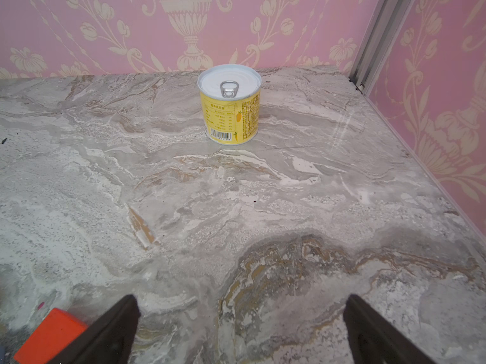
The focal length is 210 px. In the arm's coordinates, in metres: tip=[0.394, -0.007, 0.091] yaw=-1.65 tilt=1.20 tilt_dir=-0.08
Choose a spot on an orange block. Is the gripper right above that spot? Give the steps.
Orange block: at (60, 329)
Spot straight below the gripper: (238, 339)
Gap right in the image ≈ -0.119 m
Gap up in the image ≈ 0.002 m
Image right, in the arm's axes = (cos(yaw), sin(yaw)) = (cos(-1.65), sin(-1.65)) = (-0.079, -0.997)
Image up, in the arm's axes = (-sin(yaw), cos(yaw)) = (0.997, -0.079)
Move = gap right × image right + gap up × image up = -0.119 × (-0.079, -0.997) + 0.002 × (0.997, -0.079) = (0.011, 0.118) m
Target = tip + move = (0.394, -0.007) + (0.011, 0.118) = (0.405, 0.111) m
Length of the move = √(0.011² + 0.118²) = 0.119 m
Lined up (within 0.02 m)? 0.119 ≥ 0.02, so no
